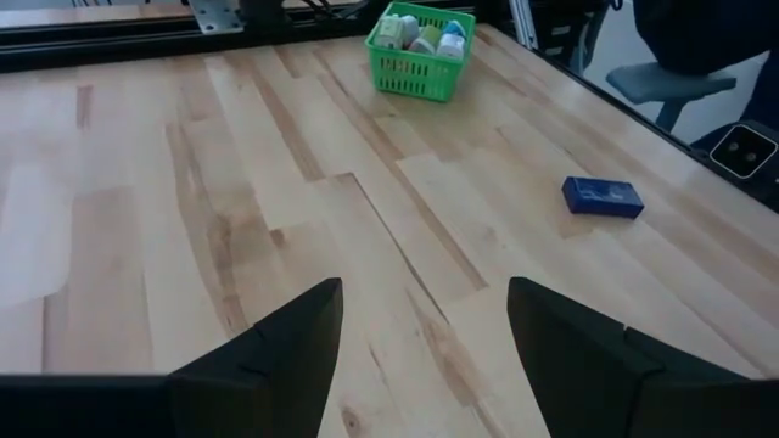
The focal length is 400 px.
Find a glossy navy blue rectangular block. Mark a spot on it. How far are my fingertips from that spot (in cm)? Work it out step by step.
Where the fingertips would meet: at (429, 291), depth ≈ 11.0 cm
Glossy navy blue rectangular block: at (597, 196), depth ≈ 34.6 cm
Forward = object depth - fingertip depth = 34.6 - 11.0 = 23.6 cm
Right of the fingertips ≈ 17.0 cm
Down from the fingertips ≈ -4.2 cm
Total distance = sqrt(forward^2 + right^2 + down^2) = sqrt(23.6^2 + 17.0^2 + (-4.2)^2) = 29.4 cm
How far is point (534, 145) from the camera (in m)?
0.419
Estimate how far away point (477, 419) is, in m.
0.225
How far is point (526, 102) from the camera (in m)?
0.482
